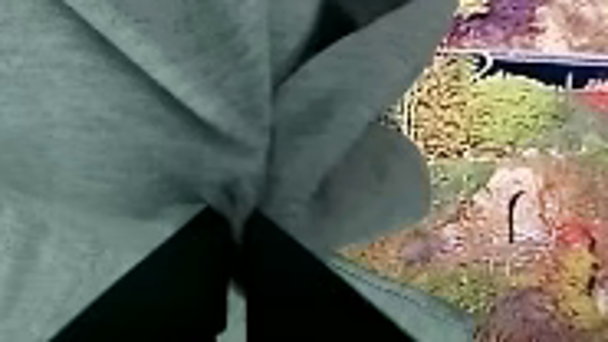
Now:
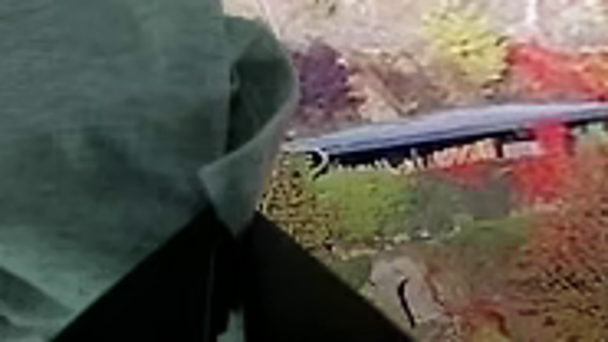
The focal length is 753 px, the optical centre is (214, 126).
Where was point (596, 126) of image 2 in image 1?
out of view
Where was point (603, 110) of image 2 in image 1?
out of view
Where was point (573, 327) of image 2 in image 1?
out of view
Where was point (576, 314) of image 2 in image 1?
out of view
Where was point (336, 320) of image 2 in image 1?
on the gripper
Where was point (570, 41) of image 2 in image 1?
out of view
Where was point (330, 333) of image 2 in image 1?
on the gripper
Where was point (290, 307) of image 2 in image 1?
on the gripper
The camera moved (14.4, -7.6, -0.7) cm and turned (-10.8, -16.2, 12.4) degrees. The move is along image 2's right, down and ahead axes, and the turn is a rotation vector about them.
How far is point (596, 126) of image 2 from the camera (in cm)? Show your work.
Match in image 1: out of view, so can't triangulate
Depth by eye ≈ 26.2 cm
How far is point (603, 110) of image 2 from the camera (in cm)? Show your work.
Match in image 1: out of view, so can't triangulate
Depth by eye ≈ 25.9 cm
